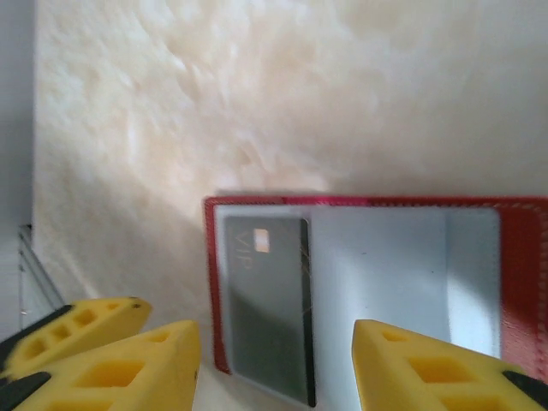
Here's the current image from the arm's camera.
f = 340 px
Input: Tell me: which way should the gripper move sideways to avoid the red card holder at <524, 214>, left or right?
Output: Left.
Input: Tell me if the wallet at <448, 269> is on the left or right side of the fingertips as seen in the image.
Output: Right.
